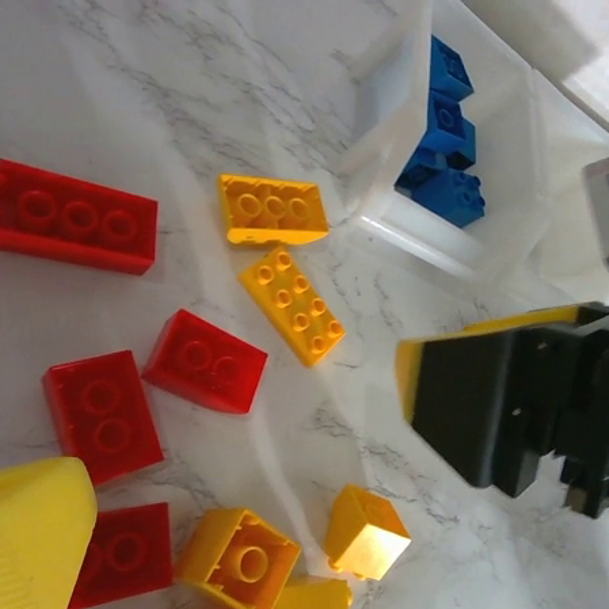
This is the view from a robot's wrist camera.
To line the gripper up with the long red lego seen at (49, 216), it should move 12.8cm left and 0.5cm up.
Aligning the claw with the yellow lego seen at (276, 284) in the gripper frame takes 4.7cm left and 5.2cm down.
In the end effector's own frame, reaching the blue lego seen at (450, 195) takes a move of 6.1cm right, 3.2cm down and 29.9cm forward.
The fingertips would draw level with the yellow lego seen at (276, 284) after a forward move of 19.4cm.
